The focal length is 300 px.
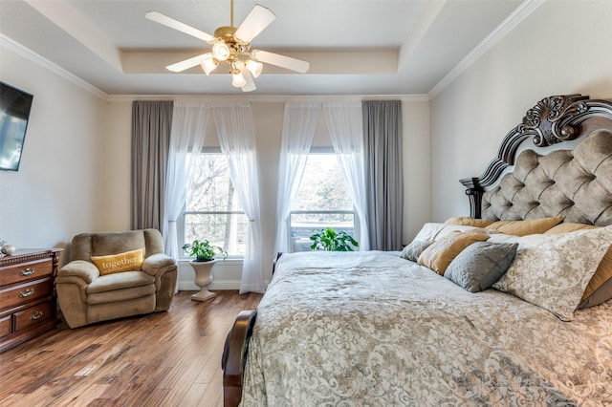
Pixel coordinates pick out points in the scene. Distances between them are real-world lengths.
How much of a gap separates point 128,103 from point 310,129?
2.59 meters

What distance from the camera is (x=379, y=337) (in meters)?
1.20

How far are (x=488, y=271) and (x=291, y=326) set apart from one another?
1.08 metres

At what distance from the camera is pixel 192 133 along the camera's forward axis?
13.6 ft

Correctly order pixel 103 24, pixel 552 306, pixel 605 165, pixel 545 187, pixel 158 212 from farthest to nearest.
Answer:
pixel 158 212 → pixel 103 24 → pixel 545 187 → pixel 605 165 → pixel 552 306

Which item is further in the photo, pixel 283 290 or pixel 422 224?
pixel 422 224

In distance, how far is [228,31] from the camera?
1.97 m

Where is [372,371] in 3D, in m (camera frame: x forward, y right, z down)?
(1.14, 0.26, 0.65)

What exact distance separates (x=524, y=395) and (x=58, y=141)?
4.49 m

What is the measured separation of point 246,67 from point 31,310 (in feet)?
9.45

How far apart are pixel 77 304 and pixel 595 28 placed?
179 inches

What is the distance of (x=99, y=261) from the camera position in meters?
3.25

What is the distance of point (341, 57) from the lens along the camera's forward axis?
3447 millimetres

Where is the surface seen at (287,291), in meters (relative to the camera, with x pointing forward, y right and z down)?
(1.58, -0.10, 0.47)

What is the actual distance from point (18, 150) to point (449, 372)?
384 cm

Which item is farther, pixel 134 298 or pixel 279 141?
pixel 279 141

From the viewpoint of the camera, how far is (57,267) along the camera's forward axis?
3004 mm

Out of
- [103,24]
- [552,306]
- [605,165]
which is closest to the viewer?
[552,306]

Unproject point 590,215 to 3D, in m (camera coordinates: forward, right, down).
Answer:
(1.67, 1.60, 0.07)

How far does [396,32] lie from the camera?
3.07 meters

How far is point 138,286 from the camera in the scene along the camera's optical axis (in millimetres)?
3111

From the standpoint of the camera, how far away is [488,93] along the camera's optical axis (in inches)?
111

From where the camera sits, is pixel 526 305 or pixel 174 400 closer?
pixel 526 305
